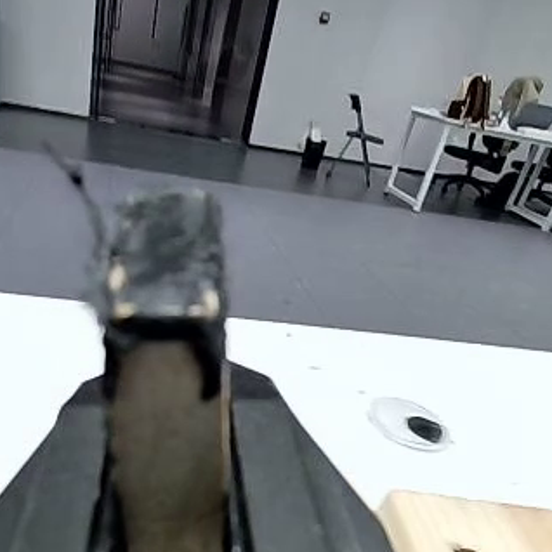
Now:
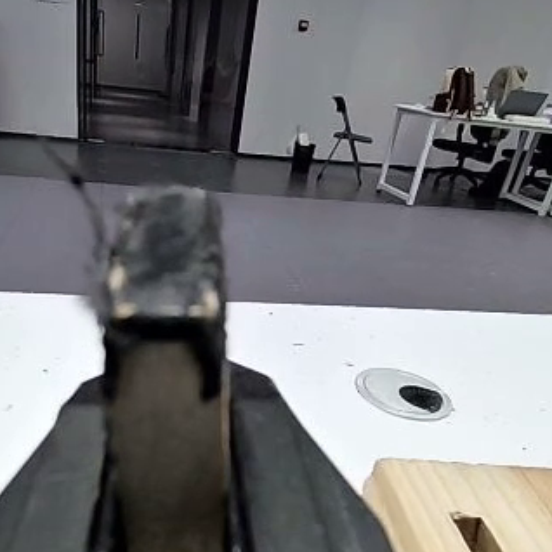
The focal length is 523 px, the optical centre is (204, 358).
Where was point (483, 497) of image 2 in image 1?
[478, 530]
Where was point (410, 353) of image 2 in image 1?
[417, 382]
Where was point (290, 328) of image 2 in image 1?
[308, 351]
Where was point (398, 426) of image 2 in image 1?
[403, 454]
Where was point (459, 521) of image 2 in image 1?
[457, 551]
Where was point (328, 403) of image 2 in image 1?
[343, 428]
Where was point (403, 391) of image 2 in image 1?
[409, 421]
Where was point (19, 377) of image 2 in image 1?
[66, 386]
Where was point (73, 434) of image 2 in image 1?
on the gripper
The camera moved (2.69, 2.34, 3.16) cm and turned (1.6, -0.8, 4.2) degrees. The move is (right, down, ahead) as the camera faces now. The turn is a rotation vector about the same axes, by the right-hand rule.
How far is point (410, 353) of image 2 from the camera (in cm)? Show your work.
Same point in image 1: (417, 382)
Lens distortion: small
Without the rotation = (417, 382) rotated by (-1.6, 0.8, -4.2) degrees = (428, 381)
Shift in y = 381 − 353 = 28 px
Pixels from centre = 381 − 358 = 23 px
Depth = (focal length × move down − pixels from centre × move ahead) ÷ shift = (523 × 2.34 − 23 × 3.16) ÷ 28 = (1223.82 − 72.68) ÷ 28 = 1151.14 ÷ 28 = 41.1 cm
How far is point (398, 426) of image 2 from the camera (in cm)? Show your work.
Same point in image 1: (403, 454)
Lens distortion: small
Without the rotation = (403, 454) rotated by (-1.6, 0.8, -4.2) degrees = (420, 454)
Shift in y = 454 − 426 = 28 px
Pixels from centre = 454 − 358 = 96 px
Depth = (focal length × move down − pixels from centre × move ahead) ÷ shift = (523 × 2.34 − 96 × 3.16) ÷ 28 = (1223.82 − 303.36) ÷ 28 = 920.46 ÷ 28 = 32.9 cm
